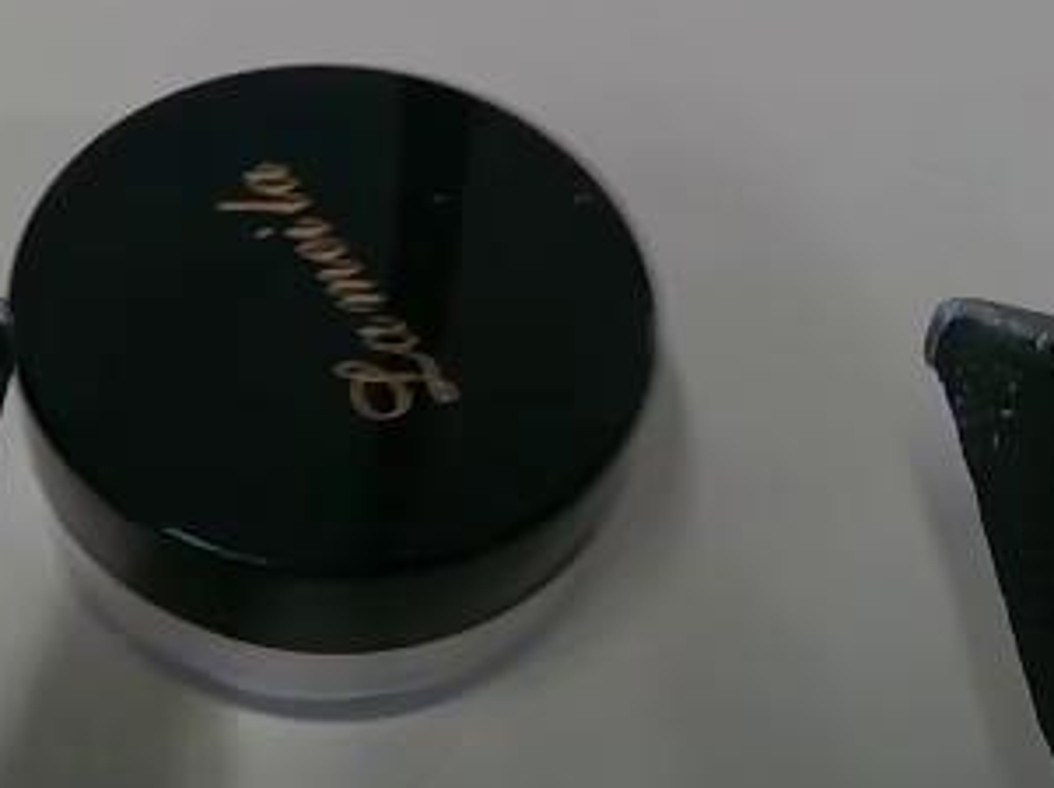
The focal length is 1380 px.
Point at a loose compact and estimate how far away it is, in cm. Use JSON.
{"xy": [330, 372], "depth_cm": 9.3}
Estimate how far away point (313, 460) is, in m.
0.090
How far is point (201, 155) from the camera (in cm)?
10.6
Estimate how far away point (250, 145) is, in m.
0.107
